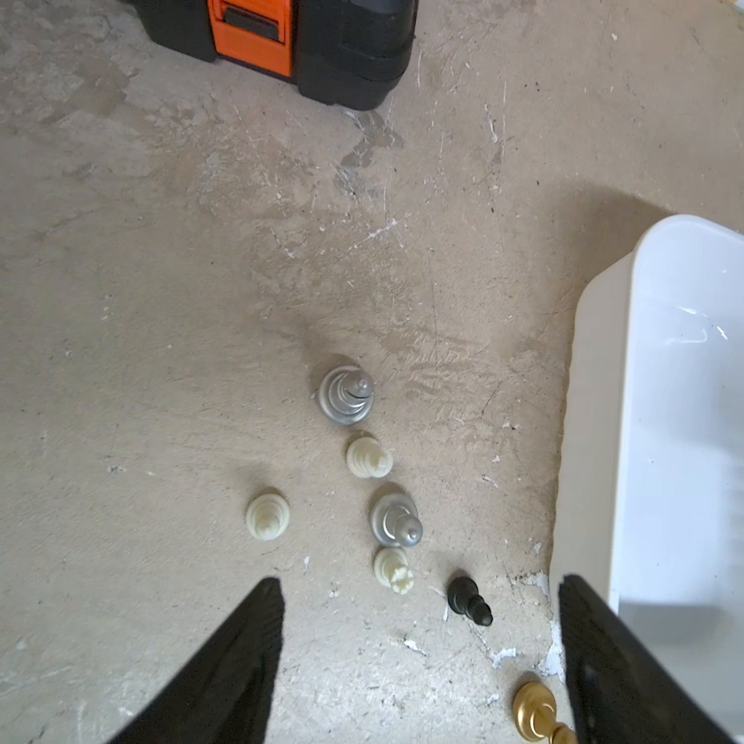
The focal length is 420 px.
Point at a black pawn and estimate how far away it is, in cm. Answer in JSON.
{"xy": [465, 600], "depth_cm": 21.5}
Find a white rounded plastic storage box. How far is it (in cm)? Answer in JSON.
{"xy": [697, 531], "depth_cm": 28.1}
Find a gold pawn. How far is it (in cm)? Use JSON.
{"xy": [536, 711], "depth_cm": 21.9}
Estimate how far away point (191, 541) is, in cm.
19.3
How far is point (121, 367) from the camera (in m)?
0.19
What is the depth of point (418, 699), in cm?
21.3
